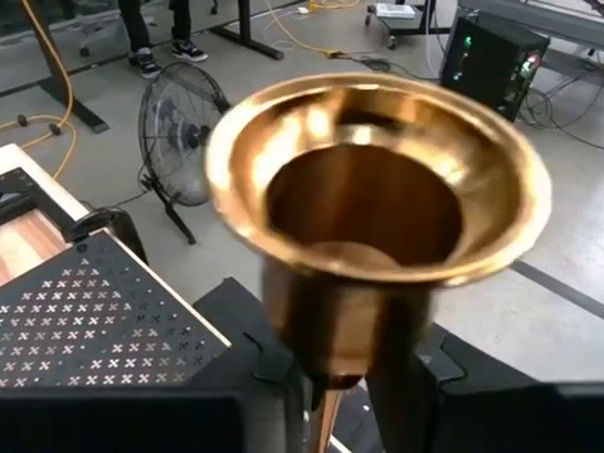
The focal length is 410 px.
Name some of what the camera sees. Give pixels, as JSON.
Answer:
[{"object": "stem", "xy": [329, 385]}, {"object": "flared cup", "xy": [374, 206]}]

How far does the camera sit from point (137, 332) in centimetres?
29.1

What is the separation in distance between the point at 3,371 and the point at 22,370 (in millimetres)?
12

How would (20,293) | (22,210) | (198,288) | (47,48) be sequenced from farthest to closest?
(47,48), (198,288), (22,210), (20,293)

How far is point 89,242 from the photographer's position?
35.4cm

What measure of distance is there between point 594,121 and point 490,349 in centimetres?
195.1

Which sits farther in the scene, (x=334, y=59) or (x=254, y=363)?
(x=334, y=59)

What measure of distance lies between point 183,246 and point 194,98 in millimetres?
597

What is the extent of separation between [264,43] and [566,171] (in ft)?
7.83

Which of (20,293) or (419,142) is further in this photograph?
(20,293)

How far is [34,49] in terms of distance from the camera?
295.1 centimetres

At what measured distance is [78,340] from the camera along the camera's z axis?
0.28 metres

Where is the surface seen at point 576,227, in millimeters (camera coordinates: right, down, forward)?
(1245, 3, 1847)

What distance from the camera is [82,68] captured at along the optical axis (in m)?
2.78

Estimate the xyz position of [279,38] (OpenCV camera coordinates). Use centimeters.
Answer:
(-18.3, -156.5, 340.1)

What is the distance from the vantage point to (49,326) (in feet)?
0.95

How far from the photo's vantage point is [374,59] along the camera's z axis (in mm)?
3107

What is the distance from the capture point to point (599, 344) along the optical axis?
55.52 inches
